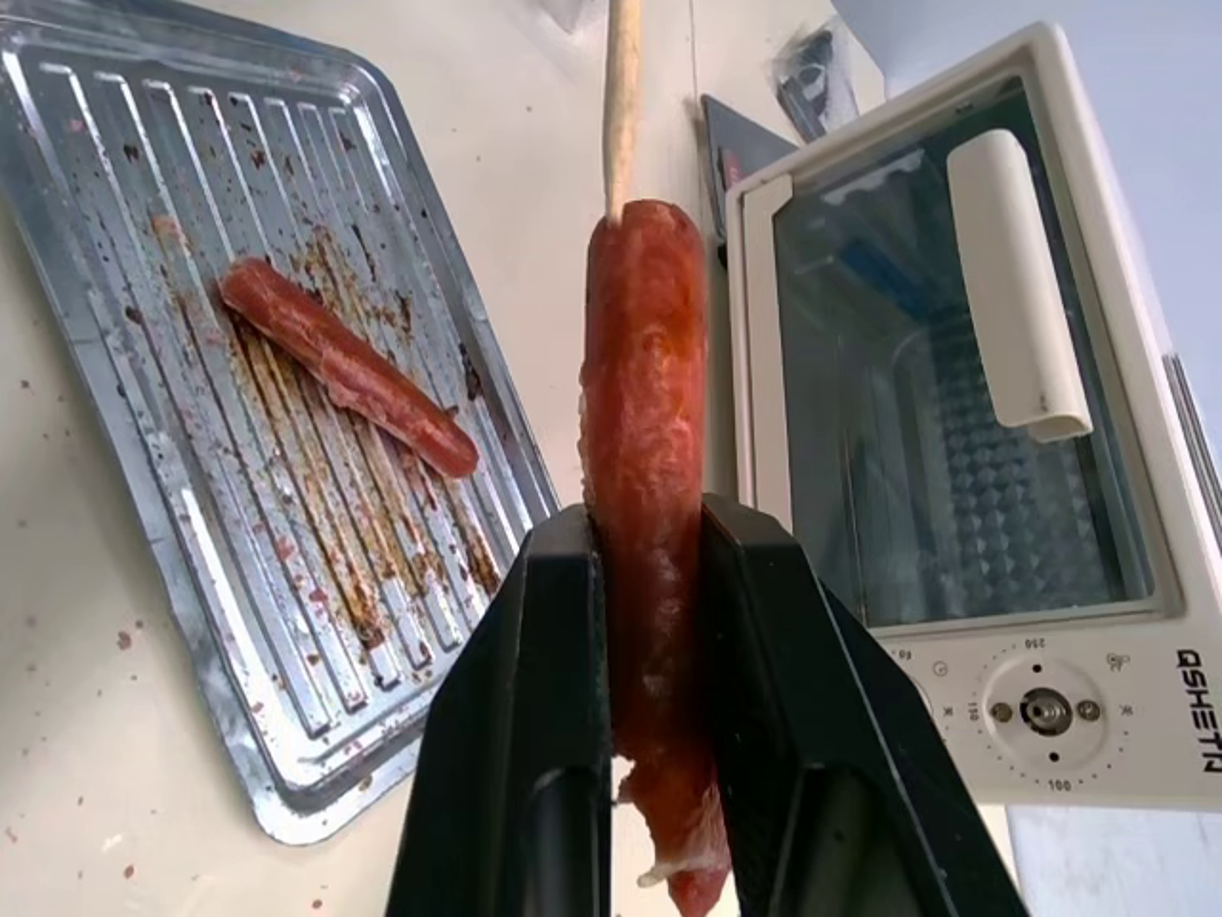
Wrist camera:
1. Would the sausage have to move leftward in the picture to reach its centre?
no
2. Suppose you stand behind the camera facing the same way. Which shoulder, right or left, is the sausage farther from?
right
